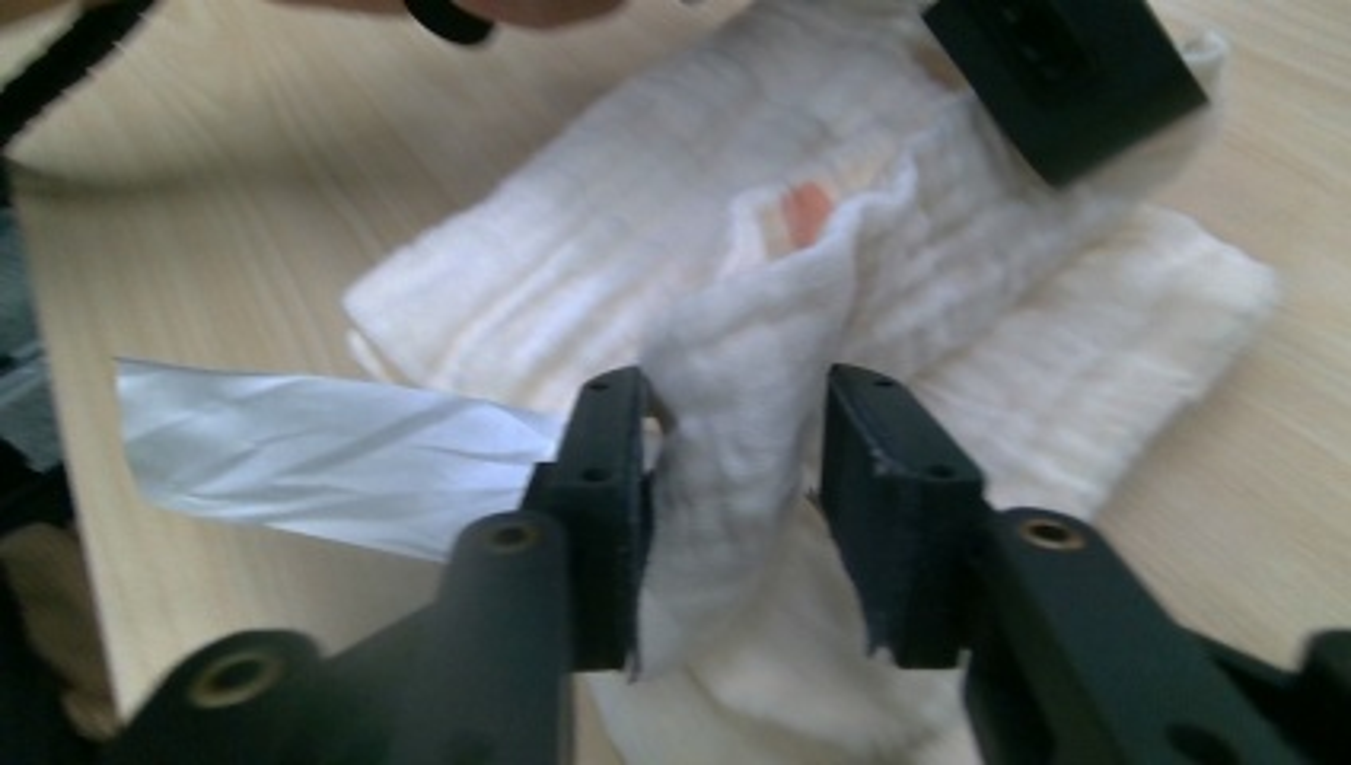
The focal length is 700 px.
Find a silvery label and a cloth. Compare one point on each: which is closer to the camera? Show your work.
Silvery label: at (320, 457), depth ≈ 14.0 cm
Cloth: at (750, 396), depth ≈ 9.5 cm
Compare the depths: 9.5 < 14.0
Closer: cloth
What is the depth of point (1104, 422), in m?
0.126
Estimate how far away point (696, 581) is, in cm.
9.1
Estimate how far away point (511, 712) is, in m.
0.048
